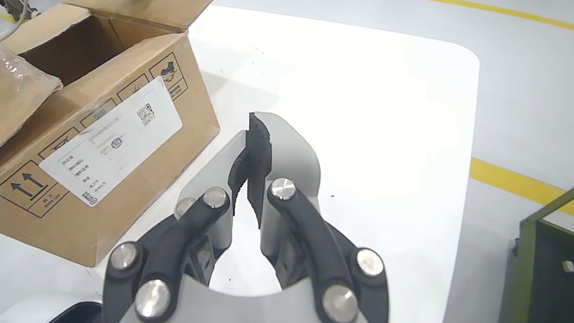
So how long's the white paper label located at (112, 138)? No need to be exact.

126 millimetres, roughly.

Taking depth into account, what's the distance between the cardboard box located at (70, 230) and the white paper label located at (112, 138)? No need to be exact.

Approximately 99 millimetres.

How far does the cardboard box located at (70, 230) lie from the point of view of this shot? No need to be exact.

Its depth is about 236 millimetres.

